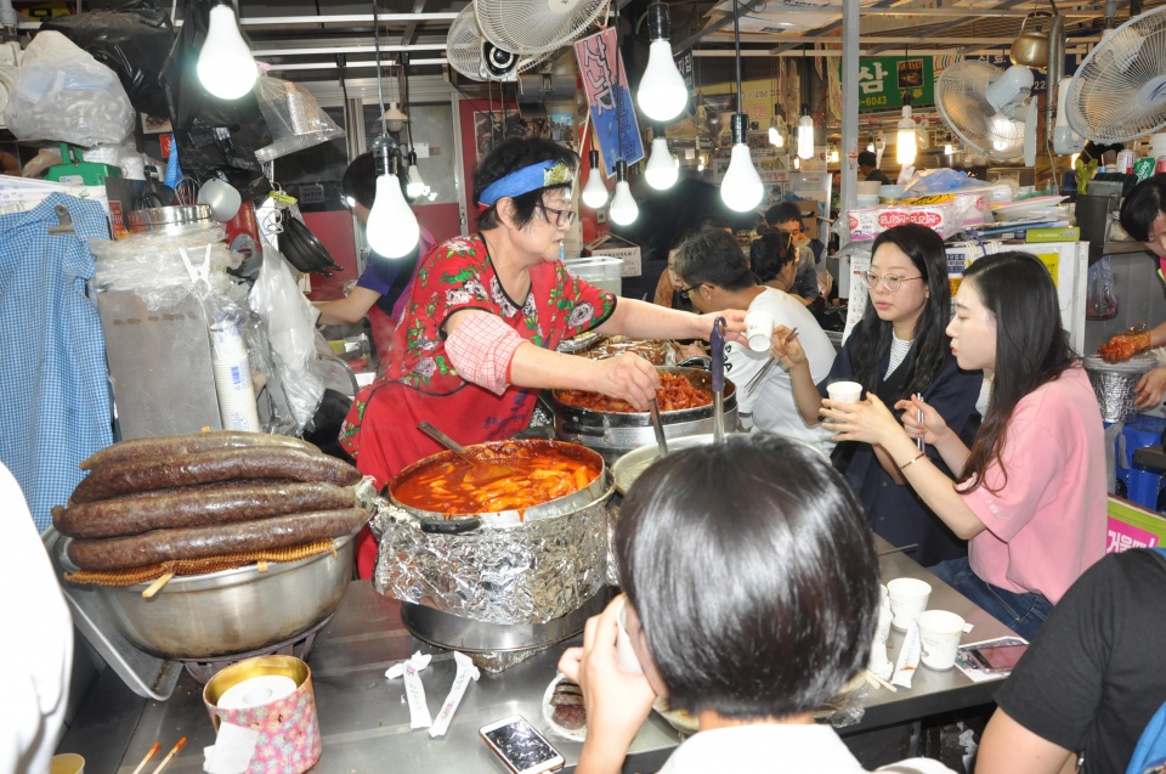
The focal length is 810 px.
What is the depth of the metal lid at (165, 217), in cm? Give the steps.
Edge pixels: (128, 221), (212, 216)
Physical span ≈ 29.1 cm
Span in the image = √((212 − 128)² + (221 − 216)²) = 84 px
Distance = focal length × physical span ÷ span in the image = 810 × 29.1 ÷ 84 = 280.6 cm
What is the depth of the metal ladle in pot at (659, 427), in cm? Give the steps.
Edge pixels: (651, 398), (664, 456)
Physical span ≈ 15.2 cm
Span in the image = √((664 − 651)² + (456 − 398)²) = 59 px
Distance = focal length × physical span ÷ span in the image = 810 × 15.2 ÷ 59 = 208.7 cm
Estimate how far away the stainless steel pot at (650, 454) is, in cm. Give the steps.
Edge pixels: (619, 494), (746, 433)
Physical span ≈ 37.3 cm
Span in the image = √((746 − 619)² + (494 − 433)²) = 141 px
Distance = focal length × physical span ÷ span in the image = 810 × 37.3 ÷ 141 = 214.3 cm
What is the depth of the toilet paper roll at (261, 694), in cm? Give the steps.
Edge pixels: (216, 705), (295, 682)
Physical span ≈ 14.8 cm
Span in the image = √((295 − 216)² + (705 − 682)²) = 82 px
Distance = focal length × physical span ÷ span in the image = 810 × 14.8 ÷ 82 = 146.2 cm
